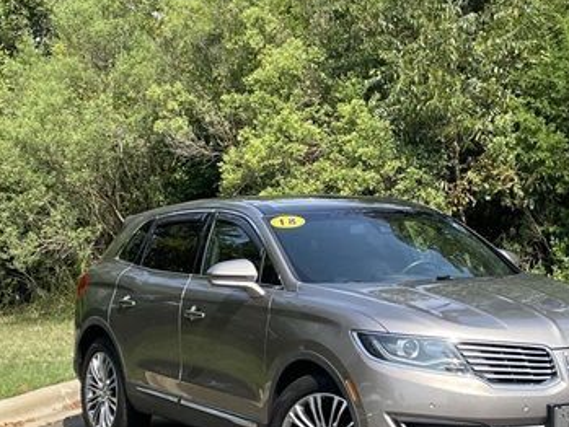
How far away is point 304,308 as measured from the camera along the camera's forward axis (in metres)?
6.44

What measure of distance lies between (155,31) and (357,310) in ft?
35.1

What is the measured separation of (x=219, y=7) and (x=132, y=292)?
24.6 feet

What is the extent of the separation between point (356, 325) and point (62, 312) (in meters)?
11.5

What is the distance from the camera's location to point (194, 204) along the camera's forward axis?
26.9 ft

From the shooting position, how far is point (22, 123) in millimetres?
15329

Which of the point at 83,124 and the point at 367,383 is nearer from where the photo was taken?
the point at 367,383

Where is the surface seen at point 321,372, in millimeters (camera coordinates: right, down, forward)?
(206, 867, 6280)

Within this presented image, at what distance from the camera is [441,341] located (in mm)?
5832

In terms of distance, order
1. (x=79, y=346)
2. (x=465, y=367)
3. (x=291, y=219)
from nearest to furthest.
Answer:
(x=465, y=367), (x=291, y=219), (x=79, y=346)

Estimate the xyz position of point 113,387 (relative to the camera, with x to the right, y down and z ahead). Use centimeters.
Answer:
(-122, 124, 836)

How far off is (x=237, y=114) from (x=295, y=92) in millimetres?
843

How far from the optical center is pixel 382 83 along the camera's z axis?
1429cm

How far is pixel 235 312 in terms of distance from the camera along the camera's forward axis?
275 inches

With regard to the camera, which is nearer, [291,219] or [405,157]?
[291,219]

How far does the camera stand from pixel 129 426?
8.22 m

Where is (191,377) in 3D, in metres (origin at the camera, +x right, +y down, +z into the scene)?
(-0.59, 1.04, 7.39)

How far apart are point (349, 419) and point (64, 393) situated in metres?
4.63

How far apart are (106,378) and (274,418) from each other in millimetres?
2323

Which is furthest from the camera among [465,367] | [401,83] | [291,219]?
[401,83]

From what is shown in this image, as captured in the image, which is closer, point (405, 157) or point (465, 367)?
point (465, 367)

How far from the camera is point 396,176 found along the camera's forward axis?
13791mm

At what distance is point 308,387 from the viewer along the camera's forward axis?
6292mm
